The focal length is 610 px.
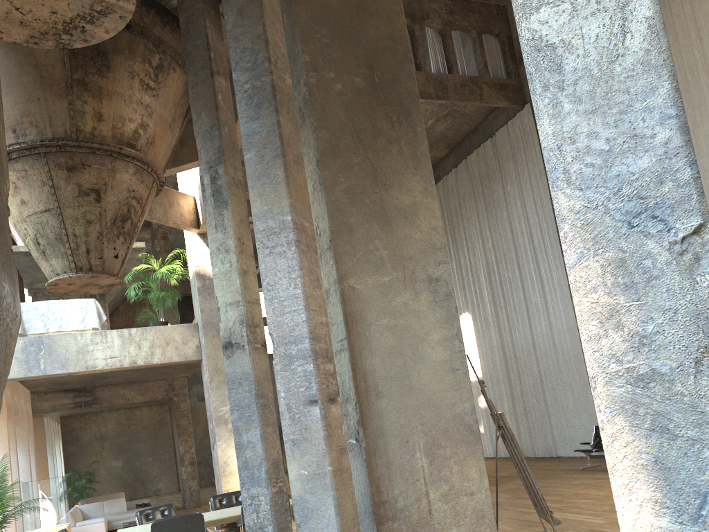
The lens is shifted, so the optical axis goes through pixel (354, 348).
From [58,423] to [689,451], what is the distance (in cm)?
2531

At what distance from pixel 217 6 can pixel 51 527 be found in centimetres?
4138

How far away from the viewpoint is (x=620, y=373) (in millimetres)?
1441

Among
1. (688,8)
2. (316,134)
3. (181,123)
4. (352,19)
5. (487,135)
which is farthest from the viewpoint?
(487,135)

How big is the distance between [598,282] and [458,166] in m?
17.5

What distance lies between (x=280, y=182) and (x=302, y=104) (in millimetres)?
1549

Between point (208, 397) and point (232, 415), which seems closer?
point (232, 415)

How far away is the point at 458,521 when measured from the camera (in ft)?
16.4

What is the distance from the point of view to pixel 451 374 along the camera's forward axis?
17.1 ft

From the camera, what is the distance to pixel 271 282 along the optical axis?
415 cm

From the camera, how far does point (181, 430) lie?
1792 centimetres

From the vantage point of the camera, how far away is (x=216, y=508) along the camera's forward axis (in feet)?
31.0

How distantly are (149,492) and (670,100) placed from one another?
88.5 feet

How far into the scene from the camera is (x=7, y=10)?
2.69m

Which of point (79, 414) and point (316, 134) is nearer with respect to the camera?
point (316, 134)

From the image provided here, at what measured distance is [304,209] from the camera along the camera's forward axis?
4306mm

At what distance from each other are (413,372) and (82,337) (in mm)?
7988

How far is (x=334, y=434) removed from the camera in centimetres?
404

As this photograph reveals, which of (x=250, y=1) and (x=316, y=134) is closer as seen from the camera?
(x=250, y=1)

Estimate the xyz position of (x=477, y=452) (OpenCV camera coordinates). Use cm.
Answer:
(105, 89, 518)

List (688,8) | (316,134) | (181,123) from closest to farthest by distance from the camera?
(316,134)
(181,123)
(688,8)

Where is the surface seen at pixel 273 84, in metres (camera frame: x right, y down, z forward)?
(-0.57, -1.84, 4.24)

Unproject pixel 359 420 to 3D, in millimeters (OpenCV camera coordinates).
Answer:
(41, 577, 4849)
